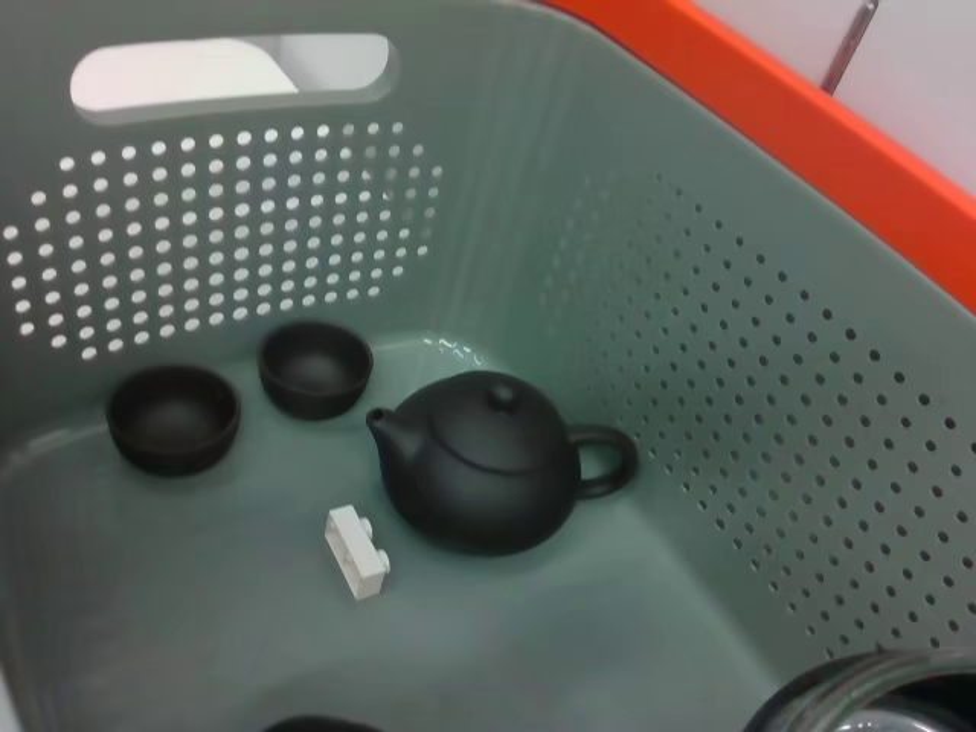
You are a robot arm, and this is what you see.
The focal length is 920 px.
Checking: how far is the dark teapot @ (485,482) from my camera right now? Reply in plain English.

Somewhere near 35.8 cm.

